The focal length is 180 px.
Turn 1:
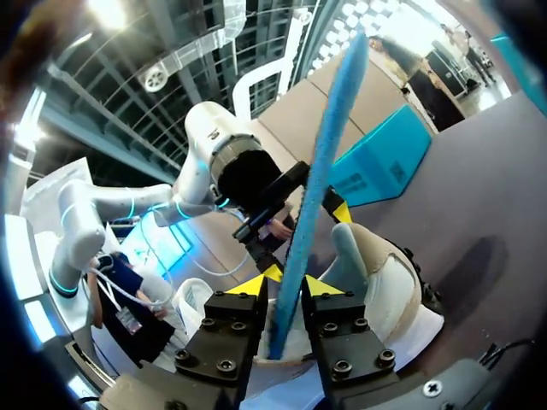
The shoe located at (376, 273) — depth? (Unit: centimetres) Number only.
9
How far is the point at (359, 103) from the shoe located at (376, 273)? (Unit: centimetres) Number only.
217
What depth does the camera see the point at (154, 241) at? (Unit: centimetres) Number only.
158
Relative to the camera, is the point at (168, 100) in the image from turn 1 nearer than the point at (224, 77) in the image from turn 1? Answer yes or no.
yes
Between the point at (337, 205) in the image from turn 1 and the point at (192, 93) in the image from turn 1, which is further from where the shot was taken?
point at (192, 93) in the image from turn 1
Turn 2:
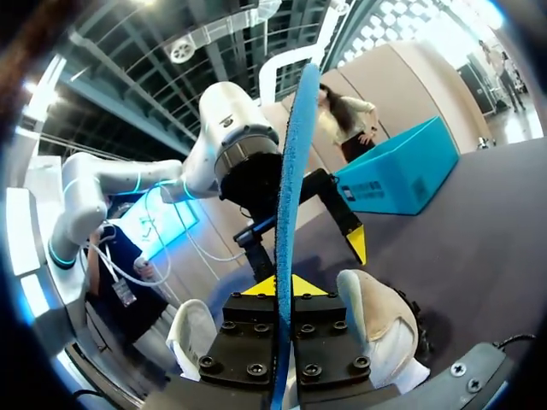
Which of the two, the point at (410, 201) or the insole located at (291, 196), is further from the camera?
point at (410, 201)
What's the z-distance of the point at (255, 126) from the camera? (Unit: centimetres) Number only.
21
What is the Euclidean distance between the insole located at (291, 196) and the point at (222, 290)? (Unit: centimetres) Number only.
69
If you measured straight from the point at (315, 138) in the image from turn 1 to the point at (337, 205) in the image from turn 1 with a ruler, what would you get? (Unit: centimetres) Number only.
188
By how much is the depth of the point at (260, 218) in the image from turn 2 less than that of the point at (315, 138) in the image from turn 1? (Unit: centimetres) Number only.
167
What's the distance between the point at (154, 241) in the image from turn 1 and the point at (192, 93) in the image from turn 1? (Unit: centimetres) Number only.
414
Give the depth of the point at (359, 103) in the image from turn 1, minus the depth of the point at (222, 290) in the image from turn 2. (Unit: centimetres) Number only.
103
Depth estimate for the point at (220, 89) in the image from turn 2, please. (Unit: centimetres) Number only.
26
